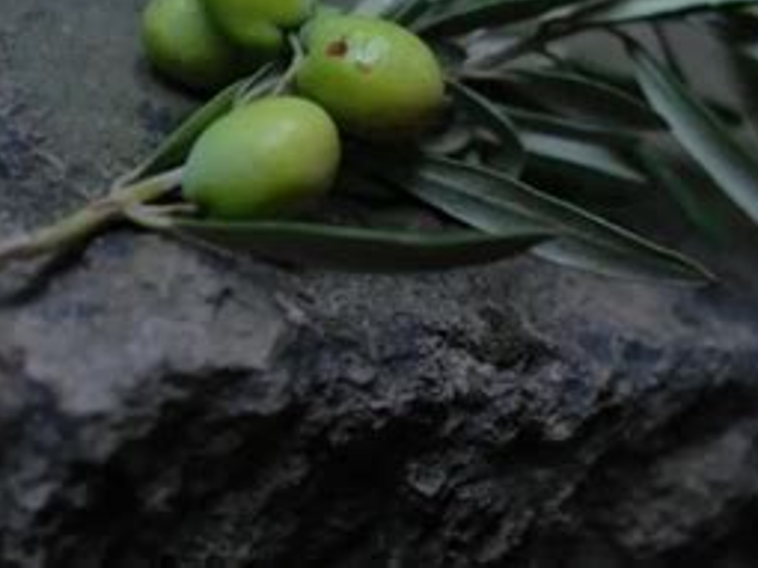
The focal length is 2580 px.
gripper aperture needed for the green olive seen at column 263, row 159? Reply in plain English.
0.015m, roughly.
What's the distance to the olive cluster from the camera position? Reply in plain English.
I'd say 0.371m.
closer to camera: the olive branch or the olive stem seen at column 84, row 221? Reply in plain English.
Looks like the olive stem.
